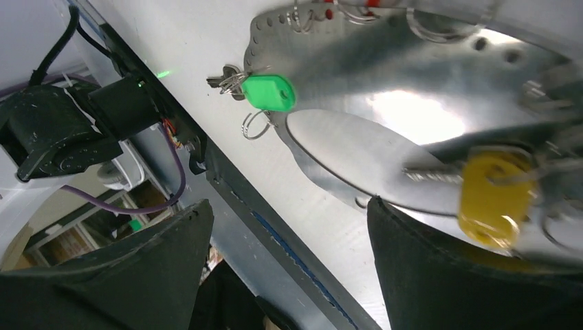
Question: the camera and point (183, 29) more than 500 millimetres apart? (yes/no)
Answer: No

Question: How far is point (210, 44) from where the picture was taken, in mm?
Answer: 204 millimetres

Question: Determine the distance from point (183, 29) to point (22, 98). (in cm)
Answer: 19.4 centimetres

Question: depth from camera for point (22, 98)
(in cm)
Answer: 28.3 centimetres

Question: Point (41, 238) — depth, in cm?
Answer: 213.1 centimetres

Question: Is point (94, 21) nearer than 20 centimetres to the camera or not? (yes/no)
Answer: No

